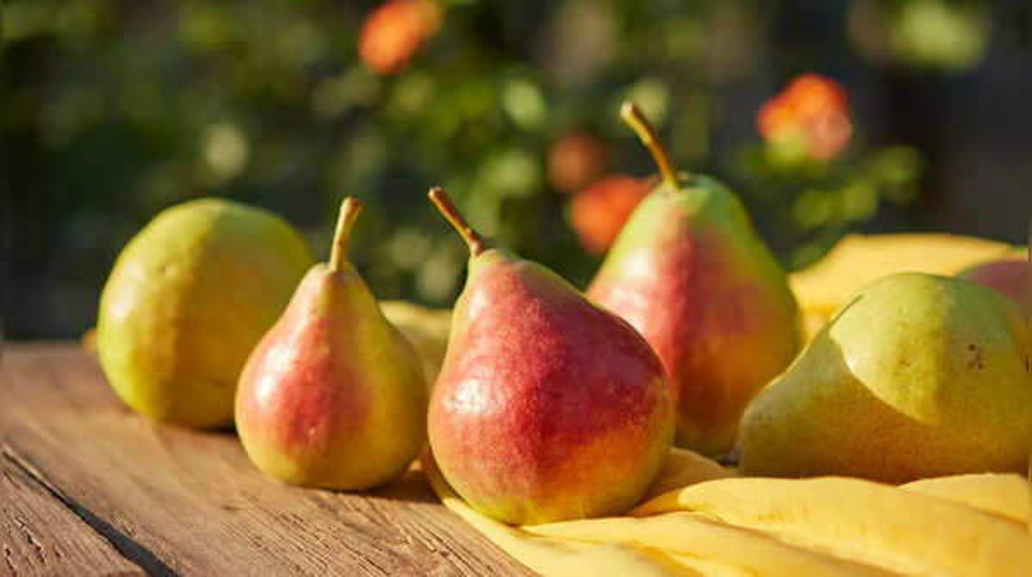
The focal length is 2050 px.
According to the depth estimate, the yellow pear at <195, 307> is 69.5 cm from the camera.
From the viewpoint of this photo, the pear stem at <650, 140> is 65.2 cm away.
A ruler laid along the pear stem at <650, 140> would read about 3.2 cm.
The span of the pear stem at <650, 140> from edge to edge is 0.5 cm.
